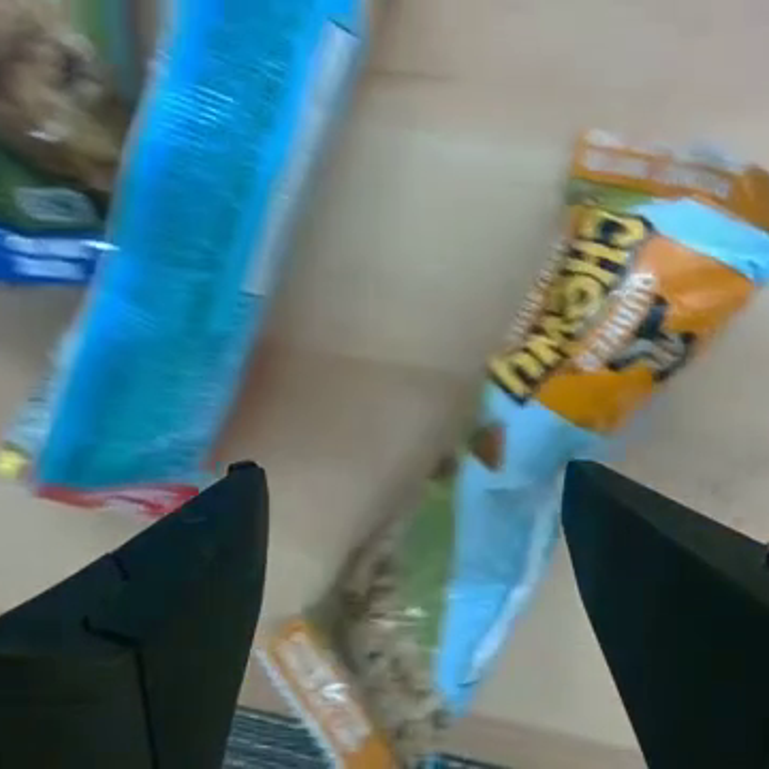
Q: If an outpainting tool extended the scene outward past the orange-and-blue bar seen at (584, 406), away from the plain blue bar seen at (199, 255), which border would grow, right or left?
A: right
Q: Starting at the orange-and-blue bar seen at (584, 406) and applying the offset to the plain blue bar seen at (199, 255) twice, on which side of the plain blue bar seen at (199, 255) do you land, right or left?
A: left
